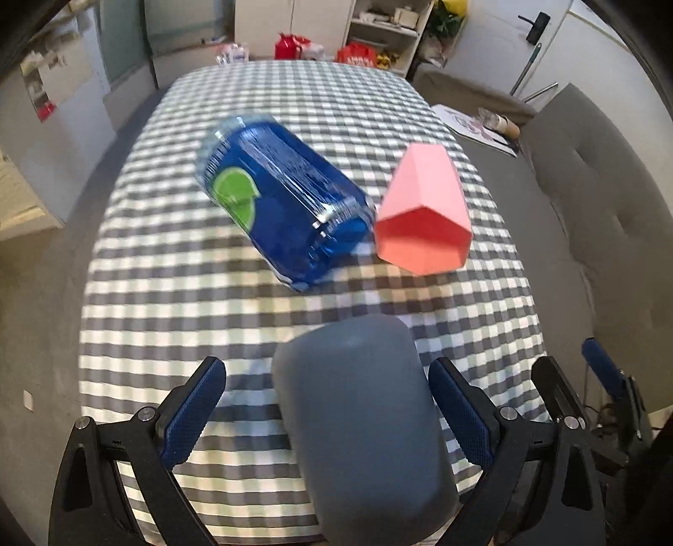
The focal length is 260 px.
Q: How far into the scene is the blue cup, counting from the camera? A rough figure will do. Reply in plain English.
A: From the viewpoint of this photo, the blue cup is 12 centimeters away.
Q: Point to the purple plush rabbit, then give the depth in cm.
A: I can't tell, because I don't see any purple plush rabbit.
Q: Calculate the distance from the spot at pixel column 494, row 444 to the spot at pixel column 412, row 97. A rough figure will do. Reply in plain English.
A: Going straight from the spot at pixel column 494, row 444 to the spot at pixel column 412, row 97 covers 43 centimeters.
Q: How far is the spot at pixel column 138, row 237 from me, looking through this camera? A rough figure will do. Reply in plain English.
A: Looking through the camera, the spot at pixel column 138, row 237 is about 16 centimeters away.
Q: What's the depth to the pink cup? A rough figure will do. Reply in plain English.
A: From the lens, the pink cup is about 14 centimeters away.
